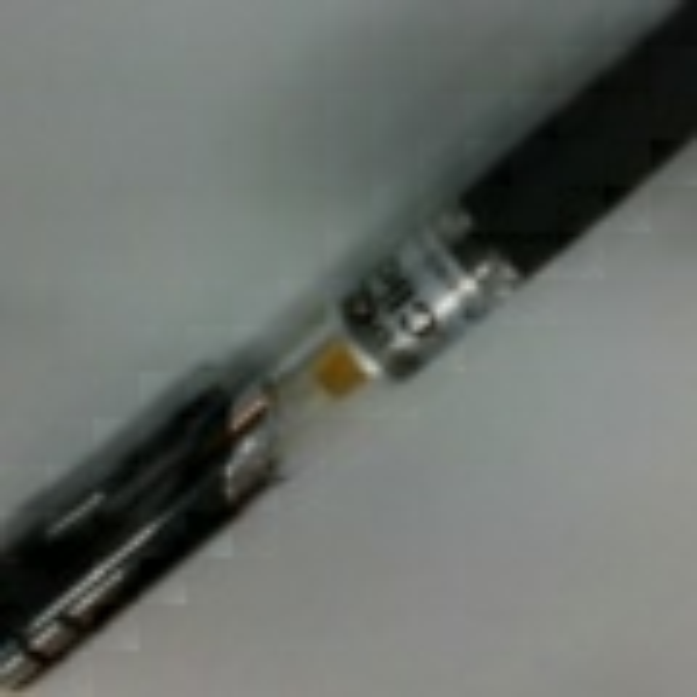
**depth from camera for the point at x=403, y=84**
94 mm

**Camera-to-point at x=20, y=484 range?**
115 mm

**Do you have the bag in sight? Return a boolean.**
False

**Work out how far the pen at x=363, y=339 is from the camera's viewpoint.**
95 mm

